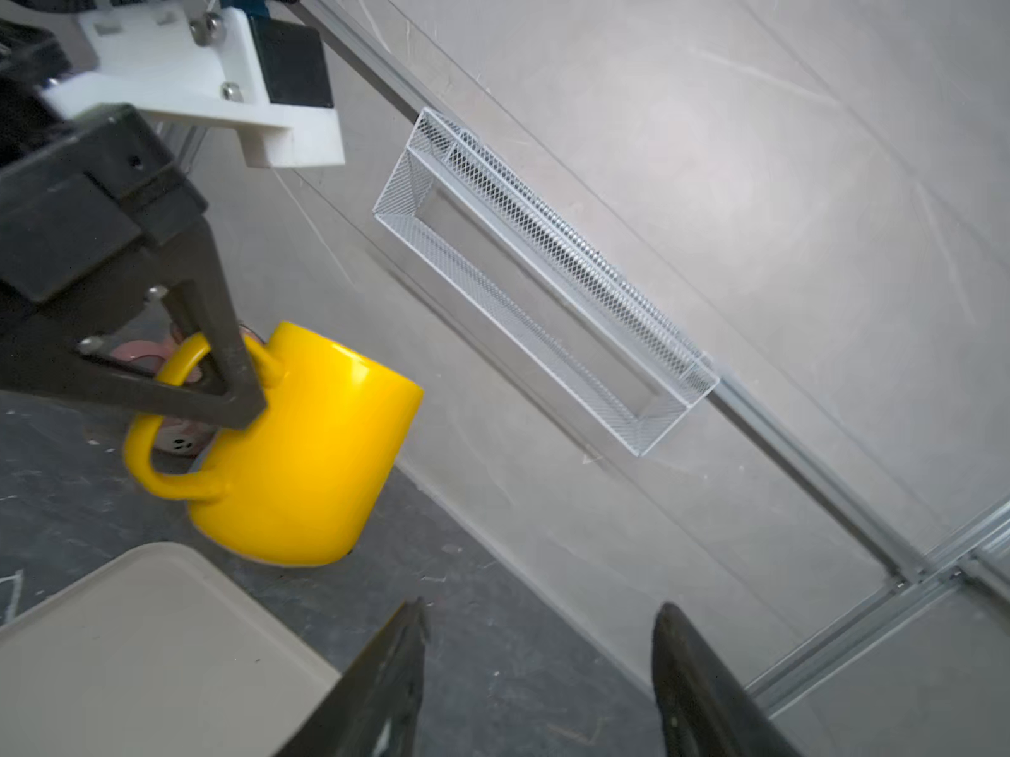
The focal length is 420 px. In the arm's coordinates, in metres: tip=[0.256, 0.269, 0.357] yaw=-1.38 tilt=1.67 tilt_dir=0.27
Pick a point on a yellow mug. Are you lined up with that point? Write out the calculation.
Yellow mug: at (283, 490)
Spot straight below the gripper: below the picture
Offset right in the picture ≈ -0.068 m
Offset up in the picture ≈ 0.087 m
Picture right, in the arm's axes = (cos(yaw), sin(yaw)) = (cos(-1.38), sin(-1.38)) = (0.190, -0.982)
Picture up, in the arm's axes = (-sin(yaw), cos(yaw)) = (0.982, 0.190)
Move = offset right * picture right + offset up * picture up = -0.068 * (0.190, -0.982) + 0.087 * (0.982, 0.190) = (0.073, 0.083) m
Target = tip + move = (0.256, 0.269) + (0.073, 0.083) = (0.329, 0.352) m
Length of the move = sqrt(0.073^2 + 0.083^2) = 0.111 m
Lined up (within 0.02 m)? 0.111 >= 0.02, so no
